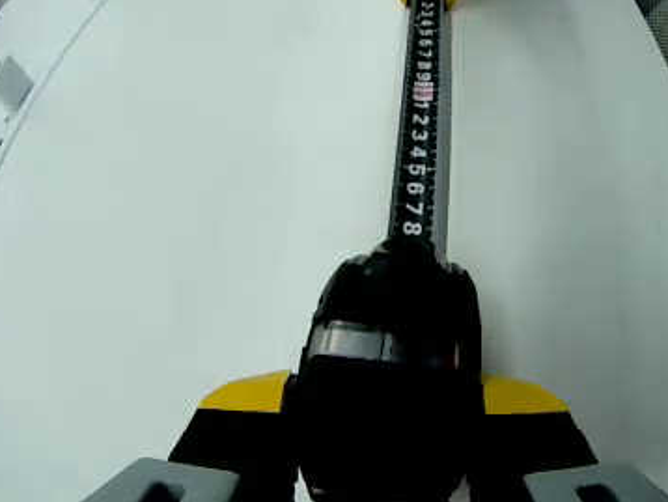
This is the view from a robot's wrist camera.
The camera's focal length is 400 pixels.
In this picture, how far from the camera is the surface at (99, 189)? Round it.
Estimated at 23 cm.
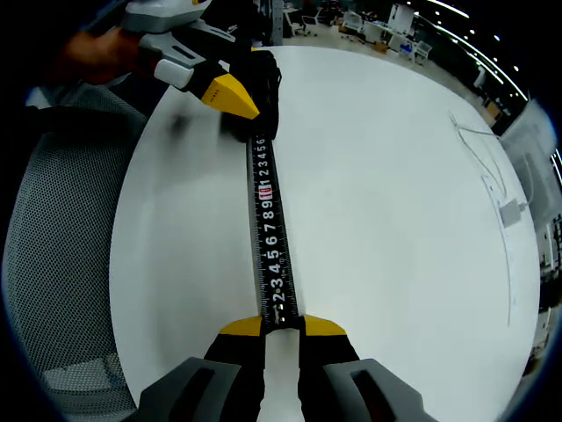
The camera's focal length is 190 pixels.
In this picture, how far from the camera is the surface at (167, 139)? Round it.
Estimated at 18 cm.
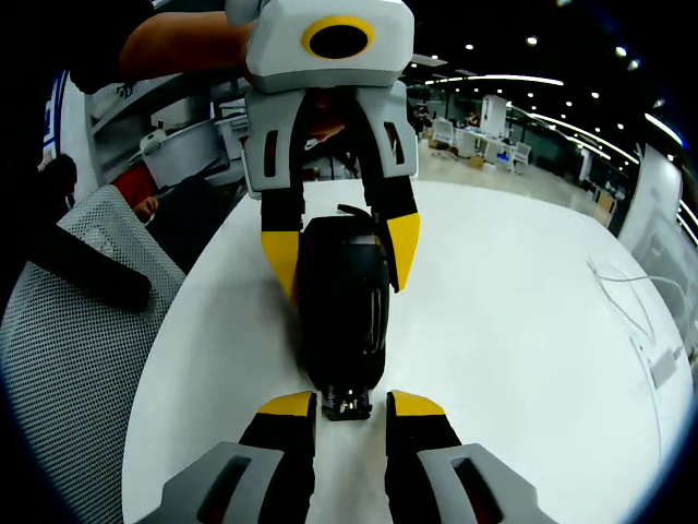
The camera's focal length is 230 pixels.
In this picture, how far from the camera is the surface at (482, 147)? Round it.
Estimated at 299 cm.
